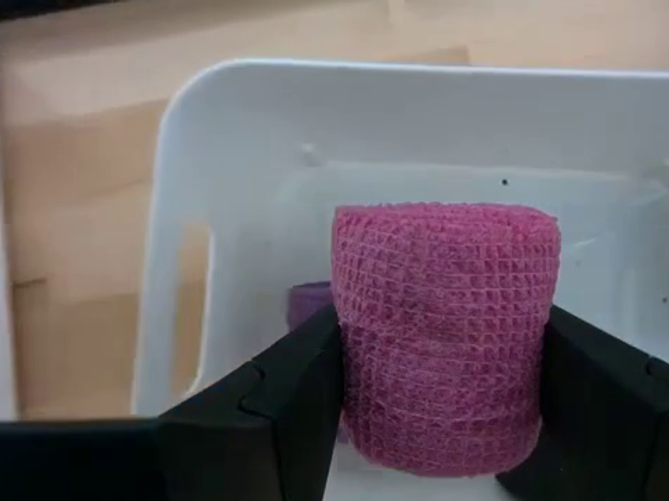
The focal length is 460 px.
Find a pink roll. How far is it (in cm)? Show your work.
Position in the image: (444, 335)
Opposite edges: (440, 476), (447, 205)
Size in pixels = sqrt((447 - 440)^2 + (476 - 205)^2) = 271 px
Real size: about 5.4 cm
Distance = focal length * real size / size in pixels = 460 * 5.4 / 271 = 9.2 cm
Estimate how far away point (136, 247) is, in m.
0.211
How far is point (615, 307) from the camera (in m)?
0.195
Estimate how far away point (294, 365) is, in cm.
7.2
